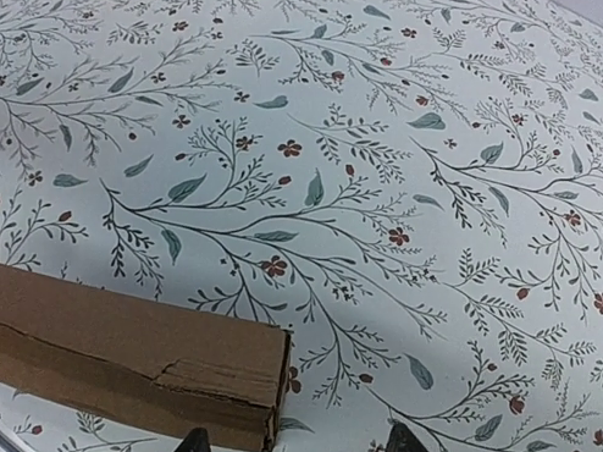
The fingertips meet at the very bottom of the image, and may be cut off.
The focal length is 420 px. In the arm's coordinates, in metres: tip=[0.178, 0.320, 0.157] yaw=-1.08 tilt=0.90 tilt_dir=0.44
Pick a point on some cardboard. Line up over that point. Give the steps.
Cardboard: pixel (226, 356)
Where the gripper would land: (281, 434)
Offset right in the image ≈ -0.022 m
Offset up in the image ≈ 0.030 m
Image right, in the arm's axes = (cos(yaw), sin(yaw)) = (cos(-1.08), sin(-1.08)) = (0.471, -0.882)
Image up, in the arm's axes = (-sin(yaw), cos(yaw)) = (0.882, 0.471)
Move = offset right × image right + offset up × image up = -0.022 × (0.471, -0.882) + 0.030 × (0.882, 0.471) = (0.016, 0.034) m
New position = tip + move = (0.178, 0.320) + (0.016, 0.034) = (0.194, 0.354) m
Length of the move = √(0.016² + 0.034²) = 0.038 m
Lined up before moving (within 0.02 m)? 0.038 ≥ 0.02, so no
